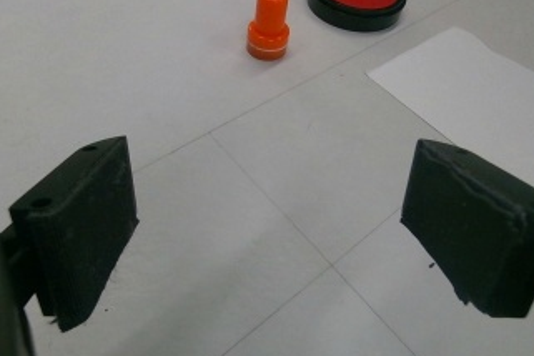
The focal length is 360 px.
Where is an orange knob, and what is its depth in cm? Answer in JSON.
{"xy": [268, 30], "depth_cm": 21.3}
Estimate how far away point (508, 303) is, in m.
0.075
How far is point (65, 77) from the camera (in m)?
0.204
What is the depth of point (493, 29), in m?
0.258
